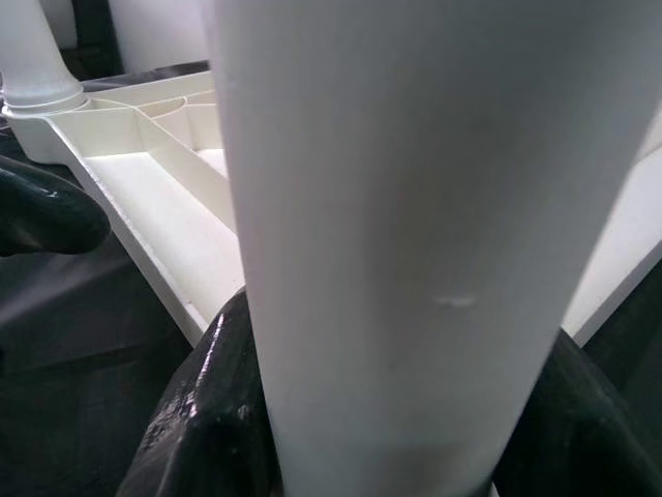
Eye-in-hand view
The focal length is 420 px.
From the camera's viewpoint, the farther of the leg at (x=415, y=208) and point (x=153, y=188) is point (x=153, y=188).
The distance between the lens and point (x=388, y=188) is 2 in.
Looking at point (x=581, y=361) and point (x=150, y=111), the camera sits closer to point (x=581, y=361).
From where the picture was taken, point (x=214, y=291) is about 6 in away.
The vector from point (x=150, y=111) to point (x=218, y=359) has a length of 11 in.
